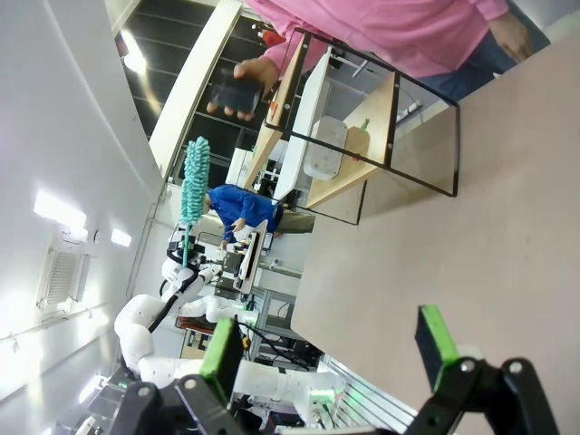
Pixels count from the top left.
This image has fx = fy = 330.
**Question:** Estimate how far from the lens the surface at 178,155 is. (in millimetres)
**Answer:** 5510

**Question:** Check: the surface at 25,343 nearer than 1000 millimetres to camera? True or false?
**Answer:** false

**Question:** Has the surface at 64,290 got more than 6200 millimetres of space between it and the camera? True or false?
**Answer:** false

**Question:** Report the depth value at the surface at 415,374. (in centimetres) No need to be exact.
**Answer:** 50

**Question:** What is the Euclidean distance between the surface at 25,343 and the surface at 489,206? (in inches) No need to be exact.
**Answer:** 133

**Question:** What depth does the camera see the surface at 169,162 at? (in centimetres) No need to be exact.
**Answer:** 526

